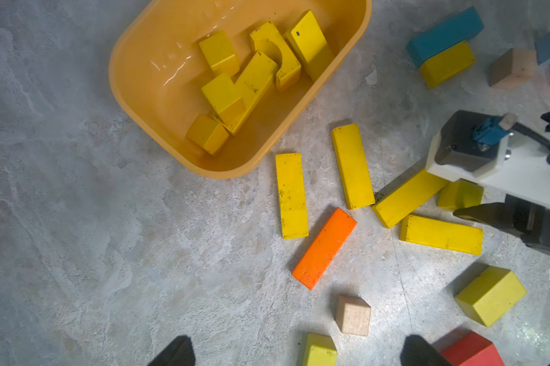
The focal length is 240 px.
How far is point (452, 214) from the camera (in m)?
0.280
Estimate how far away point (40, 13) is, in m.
0.278
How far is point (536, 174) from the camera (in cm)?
17.3
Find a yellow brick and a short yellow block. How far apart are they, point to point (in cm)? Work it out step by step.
Yellow brick: pixel (288, 162), depth: about 27.1 cm
Short yellow block: pixel (348, 145), depth: about 27.6 cm
Difference across the image: about 7.1 cm
Depth difference = 27.6 - 27.1 = 0.5 cm
Straight-line distance = sqrt(difference across the image^2 + depth difference^2) = sqrt(7.1^2 + 0.5^2) = 7.1 cm
